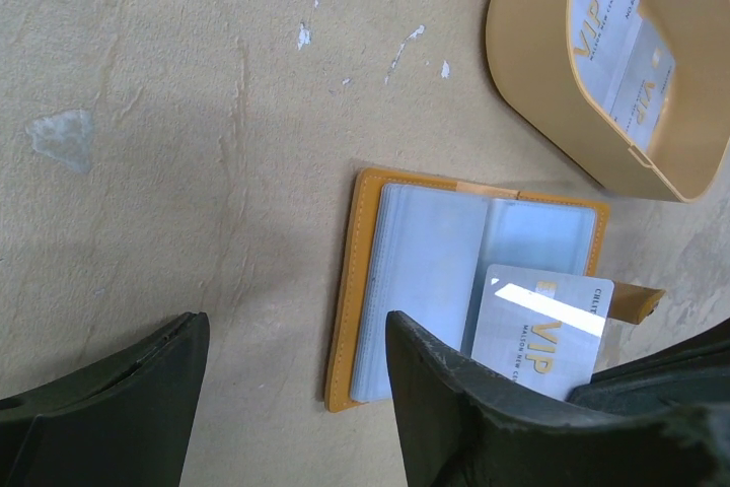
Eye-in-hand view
### From the wrist camera view, how far is the credit card at x=541, y=329 from the fingertips?
12.8 cm

